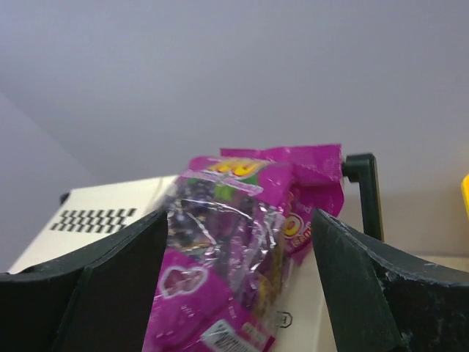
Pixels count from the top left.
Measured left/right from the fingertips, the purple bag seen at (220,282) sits 0.009 m left.
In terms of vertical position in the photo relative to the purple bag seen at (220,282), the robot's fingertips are further up.
